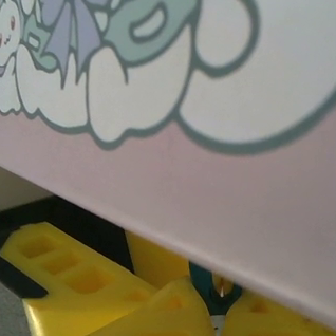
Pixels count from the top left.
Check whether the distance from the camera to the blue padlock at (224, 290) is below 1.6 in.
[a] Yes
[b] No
b
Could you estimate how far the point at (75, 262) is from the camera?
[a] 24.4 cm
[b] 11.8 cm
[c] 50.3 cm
b
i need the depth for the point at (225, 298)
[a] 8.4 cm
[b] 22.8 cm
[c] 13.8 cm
a
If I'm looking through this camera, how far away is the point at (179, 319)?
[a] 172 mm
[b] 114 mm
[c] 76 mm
c
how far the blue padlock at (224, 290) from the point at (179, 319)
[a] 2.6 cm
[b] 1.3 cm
b
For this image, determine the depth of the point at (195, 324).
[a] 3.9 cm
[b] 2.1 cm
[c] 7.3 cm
c
